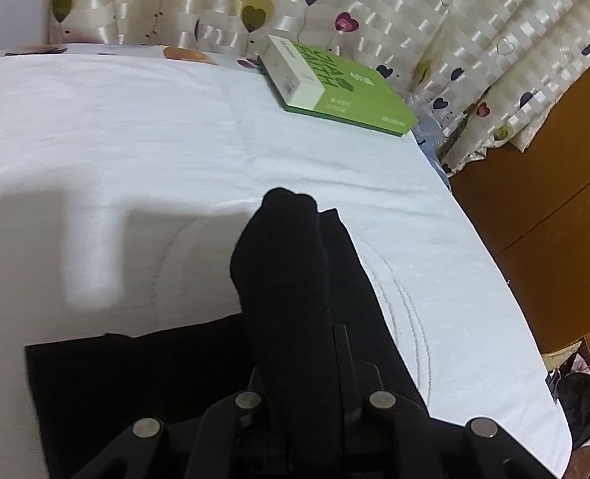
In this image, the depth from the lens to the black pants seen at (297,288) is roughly 10 cm.
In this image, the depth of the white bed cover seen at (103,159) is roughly 23 cm.
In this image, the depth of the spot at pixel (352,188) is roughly 37 cm.
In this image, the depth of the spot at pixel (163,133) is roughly 28 cm.
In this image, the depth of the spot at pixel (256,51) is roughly 54 cm.
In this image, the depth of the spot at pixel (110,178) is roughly 23 cm.
